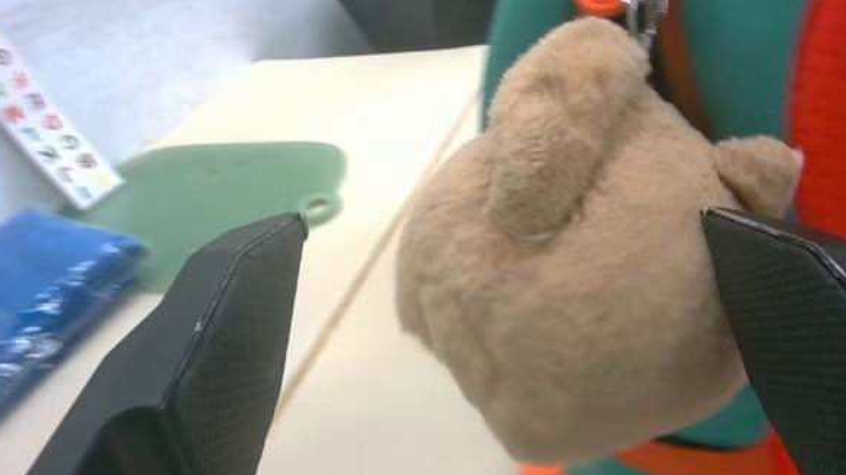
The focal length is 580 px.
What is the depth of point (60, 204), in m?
0.554
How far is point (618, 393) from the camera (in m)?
0.093
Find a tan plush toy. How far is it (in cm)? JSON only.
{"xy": [585, 261], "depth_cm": 9.2}
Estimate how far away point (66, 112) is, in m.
0.590
